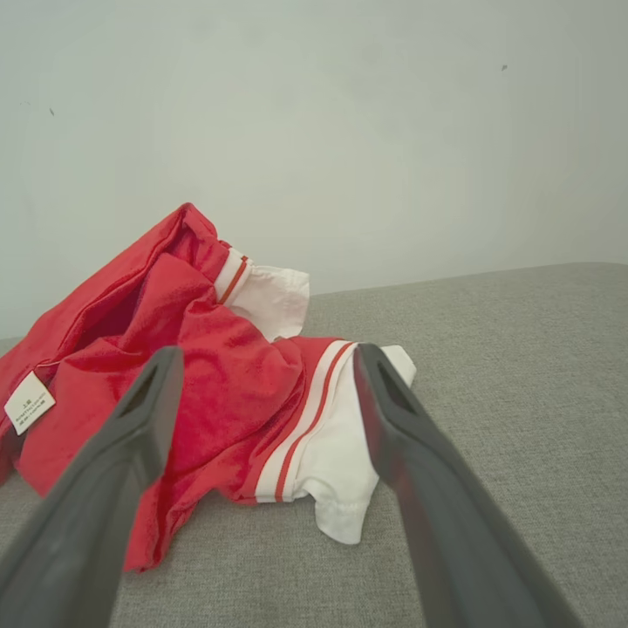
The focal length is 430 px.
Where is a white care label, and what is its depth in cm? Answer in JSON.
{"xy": [28, 404], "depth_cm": 25.0}
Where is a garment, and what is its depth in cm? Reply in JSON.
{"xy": [269, 428], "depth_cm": 25.2}
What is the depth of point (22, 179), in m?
0.601
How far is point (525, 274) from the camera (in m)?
0.467
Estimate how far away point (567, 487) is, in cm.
21.3
